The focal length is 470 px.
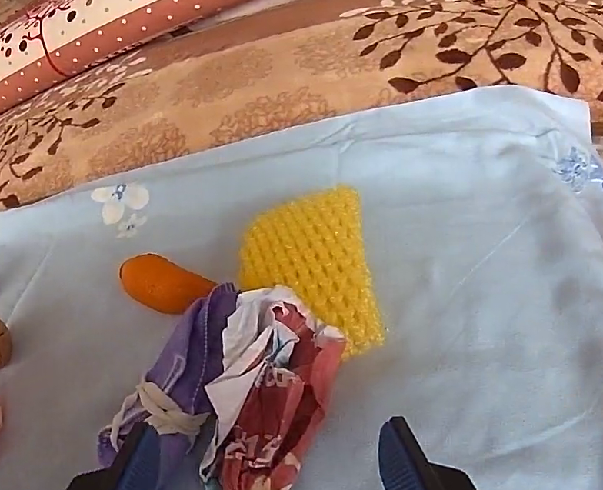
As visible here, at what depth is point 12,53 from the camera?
57.3cm

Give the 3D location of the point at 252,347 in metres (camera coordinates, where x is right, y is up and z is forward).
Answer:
(-0.015, -0.032, 0.144)

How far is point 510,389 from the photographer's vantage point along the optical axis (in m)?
0.156

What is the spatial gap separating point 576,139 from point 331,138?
14.9cm

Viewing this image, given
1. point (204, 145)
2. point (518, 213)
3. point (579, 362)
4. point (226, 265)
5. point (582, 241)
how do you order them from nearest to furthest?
1. point (579, 362)
2. point (582, 241)
3. point (518, 213)
4. point (226, 265)
5. point (204, 145)

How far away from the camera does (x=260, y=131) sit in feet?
1.193

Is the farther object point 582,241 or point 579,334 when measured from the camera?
point 582,241

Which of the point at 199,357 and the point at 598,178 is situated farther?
the point at 598,178

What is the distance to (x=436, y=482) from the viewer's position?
0.083 meters

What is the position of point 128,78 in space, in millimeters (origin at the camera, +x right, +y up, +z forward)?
(-195, 198, 502)

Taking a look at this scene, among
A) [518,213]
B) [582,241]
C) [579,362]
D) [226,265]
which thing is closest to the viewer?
[579,362]

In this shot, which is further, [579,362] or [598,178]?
[598,178]

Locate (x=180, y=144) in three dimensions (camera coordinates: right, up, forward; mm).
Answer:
(-98, 85, 377)

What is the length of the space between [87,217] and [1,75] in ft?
1.569

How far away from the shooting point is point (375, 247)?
0.744 ft

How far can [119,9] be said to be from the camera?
1.719ft

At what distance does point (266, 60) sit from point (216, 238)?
22.6 cm

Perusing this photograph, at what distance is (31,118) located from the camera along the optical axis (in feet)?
1.737

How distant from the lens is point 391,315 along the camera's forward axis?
0.643ft

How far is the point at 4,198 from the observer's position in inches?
16.71

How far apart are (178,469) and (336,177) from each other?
6.89 inches

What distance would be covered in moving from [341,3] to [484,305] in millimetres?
412

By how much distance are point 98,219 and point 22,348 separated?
0.106 metres
